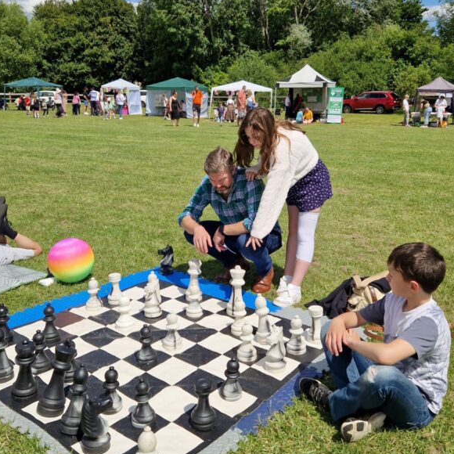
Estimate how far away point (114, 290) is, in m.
3.793
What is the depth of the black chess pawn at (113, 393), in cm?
244.5
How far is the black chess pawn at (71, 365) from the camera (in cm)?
280.5
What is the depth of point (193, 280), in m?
3.986
